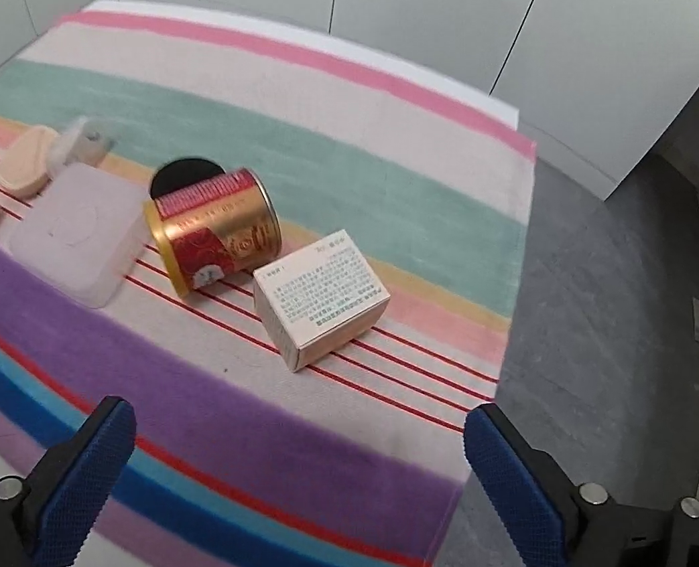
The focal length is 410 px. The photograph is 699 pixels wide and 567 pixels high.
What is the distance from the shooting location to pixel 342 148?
0.982ft

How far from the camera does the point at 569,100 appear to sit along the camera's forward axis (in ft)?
2.789

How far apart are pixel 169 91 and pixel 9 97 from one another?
0.620ft

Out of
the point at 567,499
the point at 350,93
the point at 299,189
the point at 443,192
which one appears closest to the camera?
the point at 567,499

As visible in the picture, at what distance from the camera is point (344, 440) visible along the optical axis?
0.208m

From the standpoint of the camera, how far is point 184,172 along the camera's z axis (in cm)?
25.2

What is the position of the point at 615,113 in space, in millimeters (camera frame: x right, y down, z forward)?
(672, -412, 802)

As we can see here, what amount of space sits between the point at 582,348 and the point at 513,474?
87.2 cm

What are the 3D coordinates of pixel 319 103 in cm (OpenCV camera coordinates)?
(-2.2, -14.9, 31.9)

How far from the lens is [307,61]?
345mm

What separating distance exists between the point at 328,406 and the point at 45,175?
25.4 centimetres

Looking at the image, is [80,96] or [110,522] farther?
[80,96]

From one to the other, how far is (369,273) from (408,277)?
0.069 metres

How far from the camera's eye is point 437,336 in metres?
0.245

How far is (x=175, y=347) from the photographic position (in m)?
0.213

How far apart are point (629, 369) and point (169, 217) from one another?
101.0 centimetres

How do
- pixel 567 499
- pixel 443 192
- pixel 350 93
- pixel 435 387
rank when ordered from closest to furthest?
pixel 567 499 → pixel 435 387 → pixel 443 192 → pixel 350 93

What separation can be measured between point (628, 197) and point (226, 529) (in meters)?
1.363

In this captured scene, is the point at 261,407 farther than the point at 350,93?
No

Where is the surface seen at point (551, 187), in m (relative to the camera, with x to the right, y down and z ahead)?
(0.552, -0.257, 1.003)

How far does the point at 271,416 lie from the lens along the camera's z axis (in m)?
0.207

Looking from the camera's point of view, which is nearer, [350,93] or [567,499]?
[567,499]

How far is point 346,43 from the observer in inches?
14.52
